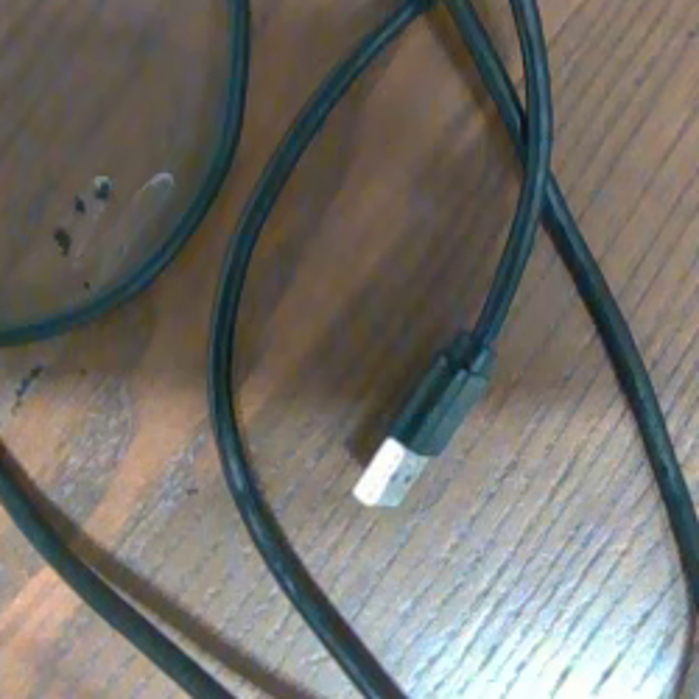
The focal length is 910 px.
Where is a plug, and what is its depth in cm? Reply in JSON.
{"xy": [451, 387], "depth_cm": 16.1}
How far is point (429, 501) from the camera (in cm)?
17.0
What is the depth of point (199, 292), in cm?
17.7
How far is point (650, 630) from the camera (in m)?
0.17
